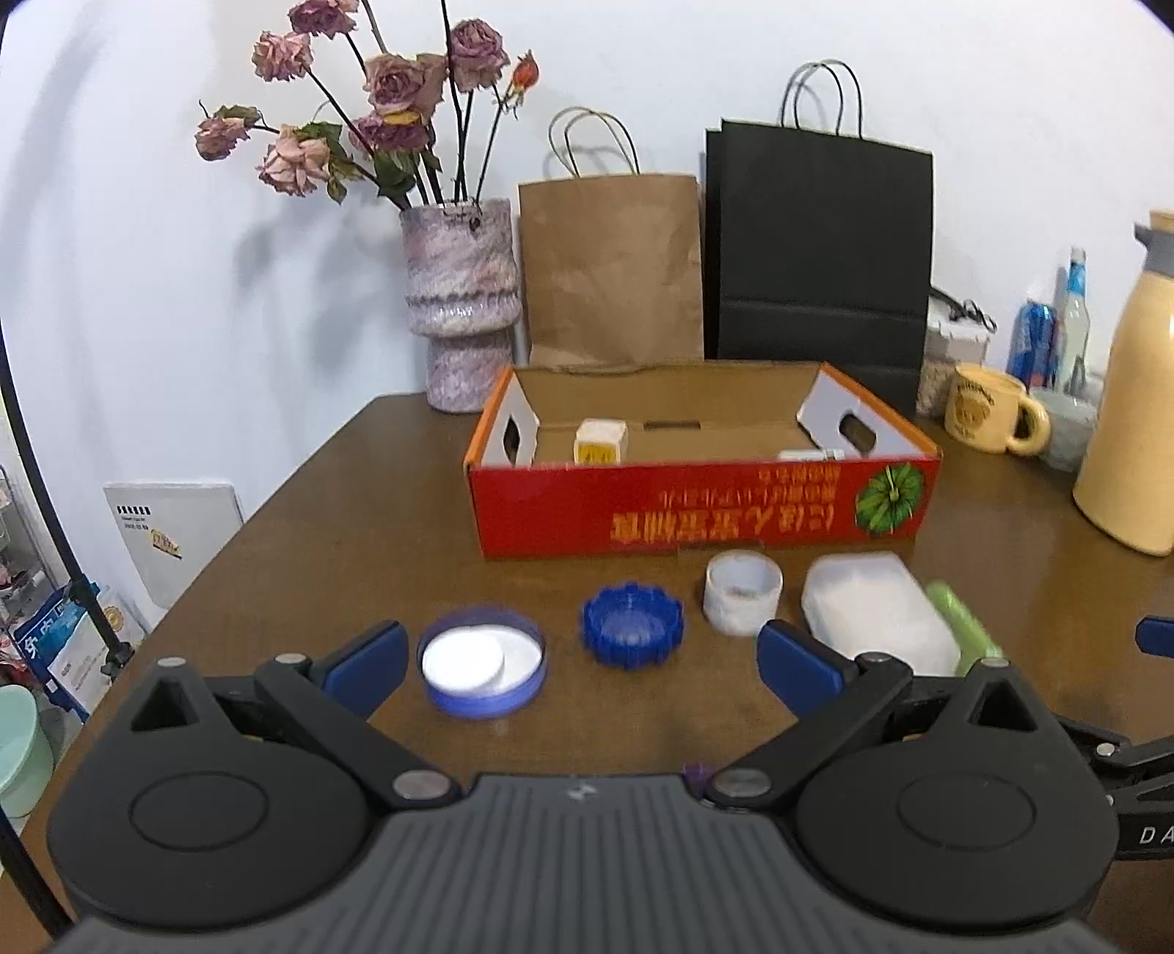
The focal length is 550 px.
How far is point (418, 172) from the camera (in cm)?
49.3
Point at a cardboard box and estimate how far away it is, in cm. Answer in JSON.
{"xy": [711, 432], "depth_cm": 56.2}
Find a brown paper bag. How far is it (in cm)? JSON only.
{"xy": [609, 246], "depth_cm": 58.7}
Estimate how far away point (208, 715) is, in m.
0.064
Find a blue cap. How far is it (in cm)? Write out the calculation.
Location: (633, 624)
Endpoints: (582, 626), (683, 626)
Size in pixels = 683 - 582 = 101 px
Physical size ≈ 5.4 cm
Depth = focal length × physical size / size in pixels = 550 × 5.4 / 101 = 29.4 cm
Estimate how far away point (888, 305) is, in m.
0.534
